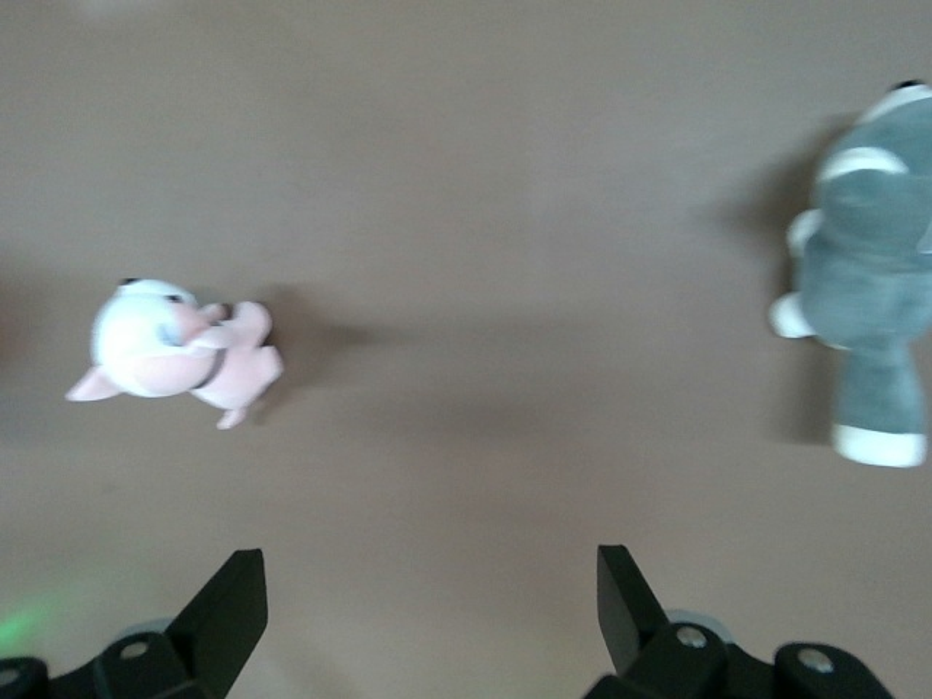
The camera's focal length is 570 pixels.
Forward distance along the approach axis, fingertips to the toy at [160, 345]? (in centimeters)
Roughly 34.8 centimeters

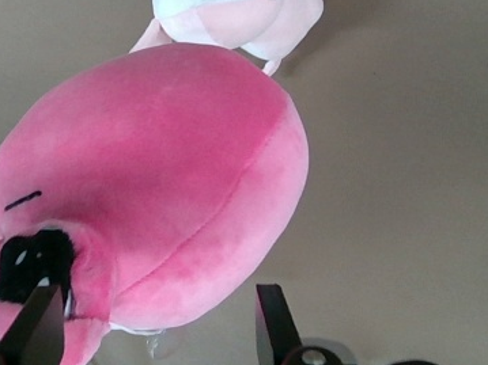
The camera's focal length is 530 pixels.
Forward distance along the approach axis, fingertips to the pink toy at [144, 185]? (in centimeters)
Roughly 3.1 centimeters

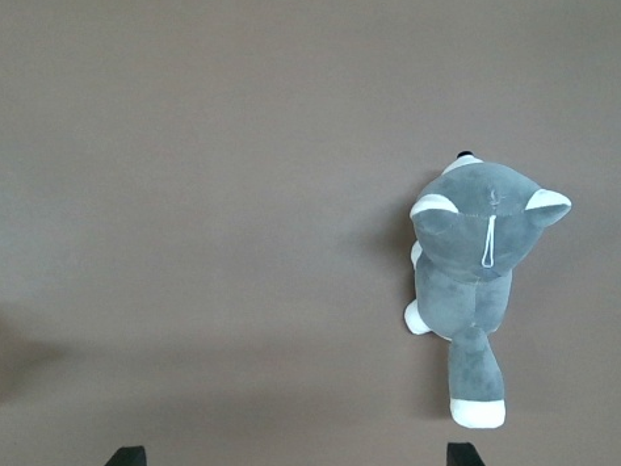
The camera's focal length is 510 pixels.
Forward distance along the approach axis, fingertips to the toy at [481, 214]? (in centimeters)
Roughly 28.6 centimeters

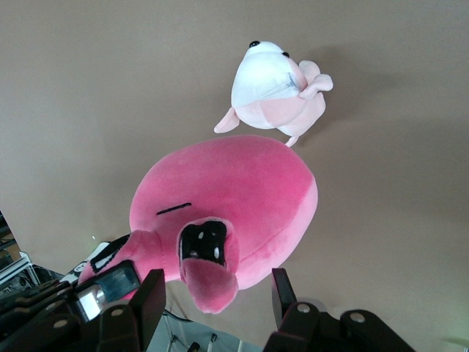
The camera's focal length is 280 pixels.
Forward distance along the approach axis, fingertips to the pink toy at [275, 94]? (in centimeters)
Roughly 20.4 centimeters

